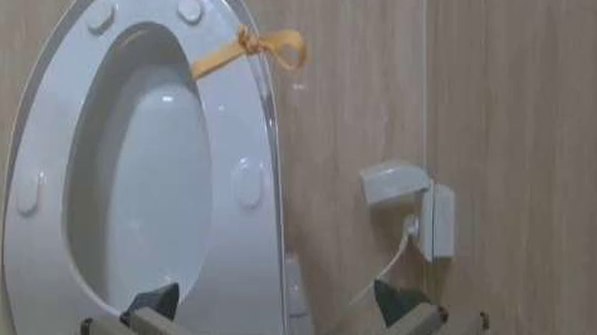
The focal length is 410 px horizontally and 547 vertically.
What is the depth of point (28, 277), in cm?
53.0
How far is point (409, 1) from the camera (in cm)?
83.5
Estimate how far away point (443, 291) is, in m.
0.741
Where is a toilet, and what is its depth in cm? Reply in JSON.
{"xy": [142, 167], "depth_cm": 60.8}
